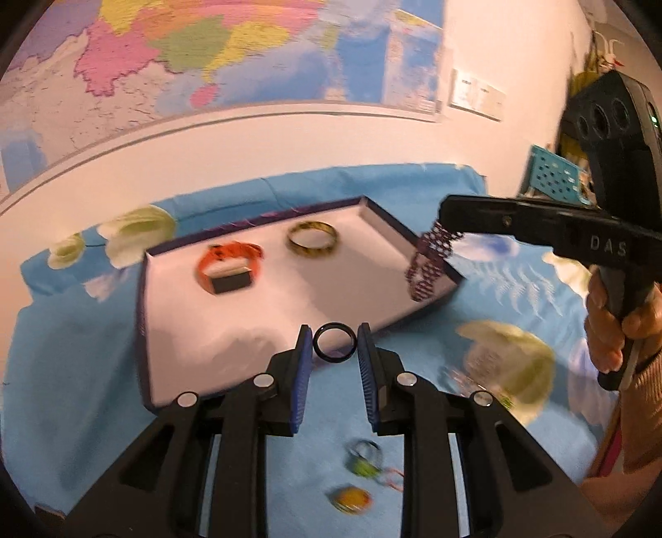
### between the point at (466, 219) and the point at (426, 320) which is further from camera
Options: the point at (426, 320) | the point at (466, 219)
the point at (426, 320)

### Which is farther away in this picture, the point at (408, 114) or the point at (236, 89)?
Options: the point at (236, 89) | the point at (408, 114)
the point at (408, 114)

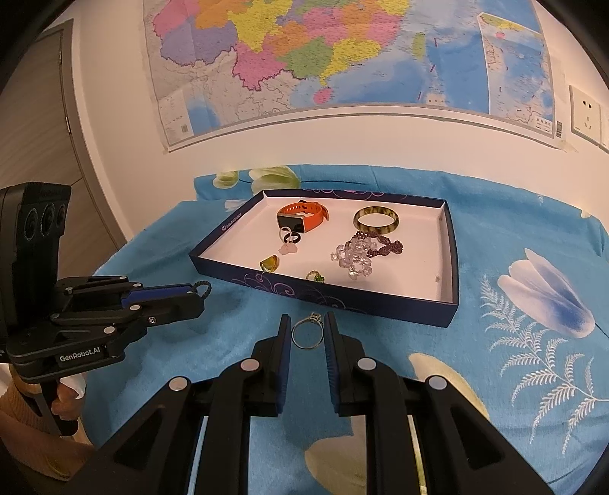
### between the point at (263, 101) and the point at (321, 411) which is further from camera
Options: the point at (263, 101) | the point at (321, 411)
the point at (263, 101)

### Which is farther away in this picture, the point at (419, 399) or the point at (259, 178)?
Options: the point at (259, 178) | the point at (419, 399)
the point at (259, 178)

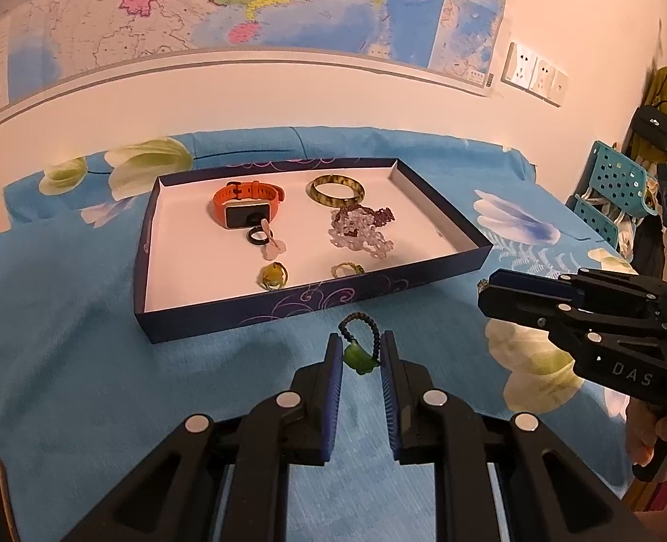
### between the point at (158, 48) and the point at (313, 481) which is further from camera
Options: the point at (158, 48) | the point at (313, 481)
the point at (158, 48)

### Which is farther away in this picture, the point at (138, 290) or the point at (469, 163)?
Options: the point at (469, 163) | the point at (138, 290)
the point at (469, 163)

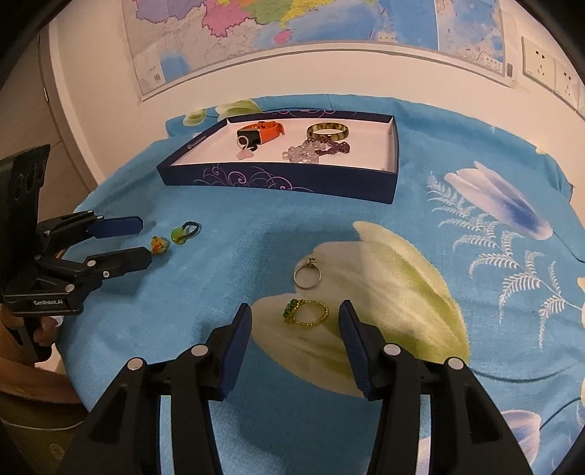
### between the point at (147, 189) and the point at (322, 312) which is further from camera
Options: the point at (147, 189) | the point at (322, 312)
the point at (147, 189)

### Which is farther away in this picture, the point at (295, 261) or the point at (322, 314)?
Options: the point at (322, 314) | the point at (295, 261)
the point at (295, 261)

